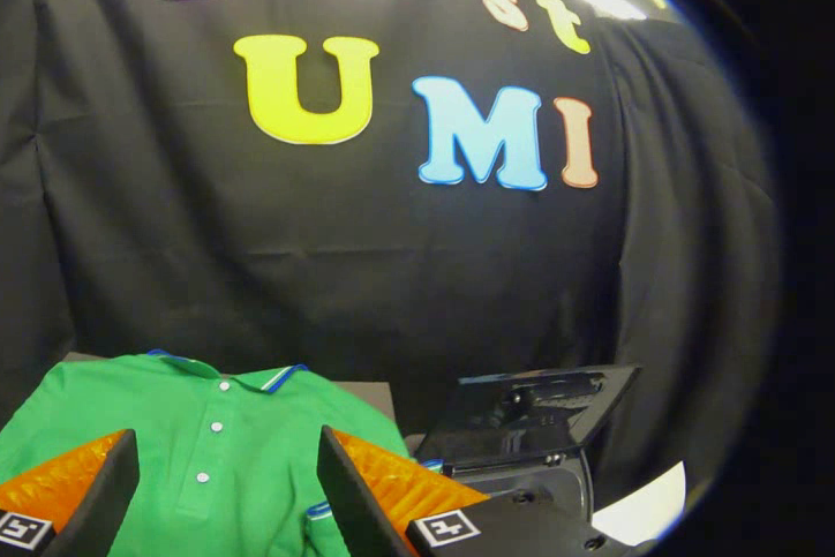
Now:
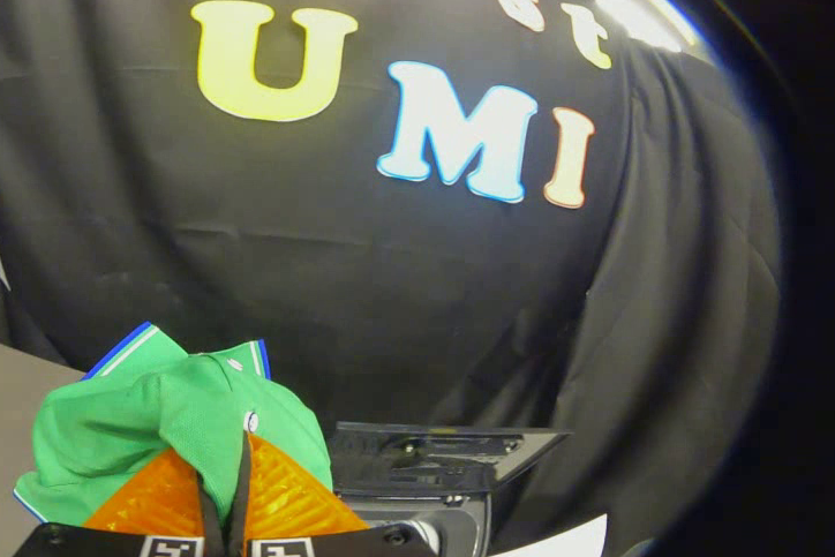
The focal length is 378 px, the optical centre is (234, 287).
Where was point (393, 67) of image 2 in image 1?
[416, 83]
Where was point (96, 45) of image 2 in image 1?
[147, 85]
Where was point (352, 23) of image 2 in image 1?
[374, 47]
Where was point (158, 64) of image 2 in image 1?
[211, 99]
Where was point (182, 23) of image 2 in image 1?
[227, 59]
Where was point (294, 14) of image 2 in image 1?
[324, 44]
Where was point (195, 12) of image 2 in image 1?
[237, 48]
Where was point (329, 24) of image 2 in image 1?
[355, 50]
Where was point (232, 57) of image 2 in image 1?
[277, 88]
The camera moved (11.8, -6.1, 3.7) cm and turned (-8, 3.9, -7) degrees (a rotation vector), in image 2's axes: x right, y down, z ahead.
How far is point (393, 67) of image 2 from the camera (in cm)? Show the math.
Match in image 1: (416, 83)
Lens distortion: too large to triangulate
Depth by eye: about 59.7 cm
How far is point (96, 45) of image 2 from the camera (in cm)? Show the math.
Match in image 1: (147, 85)
Lens distortion: too large to triangulate
Depth by eye: about 59.1 cm
